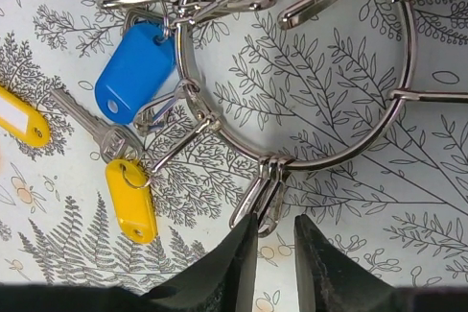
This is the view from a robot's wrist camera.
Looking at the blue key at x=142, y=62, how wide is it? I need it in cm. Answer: around 2.3 cm
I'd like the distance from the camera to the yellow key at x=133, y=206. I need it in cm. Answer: around 18.2 cm
